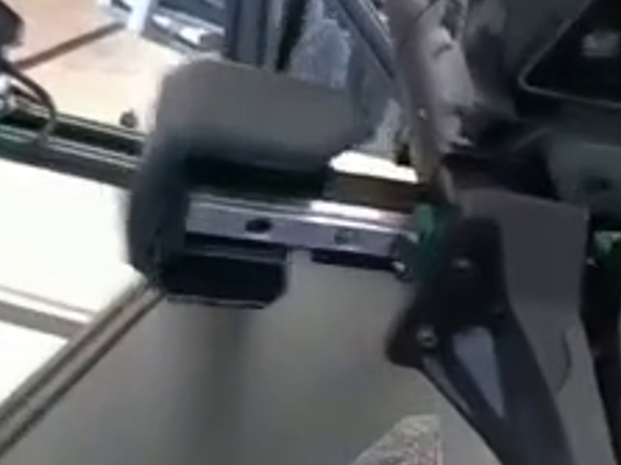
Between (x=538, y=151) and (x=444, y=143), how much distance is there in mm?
21

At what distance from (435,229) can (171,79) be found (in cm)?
6.1

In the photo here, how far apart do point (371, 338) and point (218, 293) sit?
0.369 m

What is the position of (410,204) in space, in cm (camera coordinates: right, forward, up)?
(2.3, 20.5, 0.6)

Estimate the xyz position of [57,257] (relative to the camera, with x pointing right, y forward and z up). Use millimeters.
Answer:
(-591, 2301, -66)

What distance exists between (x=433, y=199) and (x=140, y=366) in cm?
35.6

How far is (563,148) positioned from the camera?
198mm

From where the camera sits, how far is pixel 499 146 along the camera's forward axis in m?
0.202

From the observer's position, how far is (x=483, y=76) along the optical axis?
205 millimetres

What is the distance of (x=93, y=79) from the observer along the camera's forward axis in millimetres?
3326

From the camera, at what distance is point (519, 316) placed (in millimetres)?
180

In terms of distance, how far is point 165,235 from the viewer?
19.7 cm

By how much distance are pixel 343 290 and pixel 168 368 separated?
0.147 metres

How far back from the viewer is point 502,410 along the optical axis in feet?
0.616

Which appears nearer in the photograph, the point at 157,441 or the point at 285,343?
the point at 157,441

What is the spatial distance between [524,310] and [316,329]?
39.9 centimetres

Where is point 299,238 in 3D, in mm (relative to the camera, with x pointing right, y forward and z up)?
(-2, 201, -1)

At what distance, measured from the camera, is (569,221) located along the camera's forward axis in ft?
0.608

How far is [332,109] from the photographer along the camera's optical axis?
18.6 centimetres
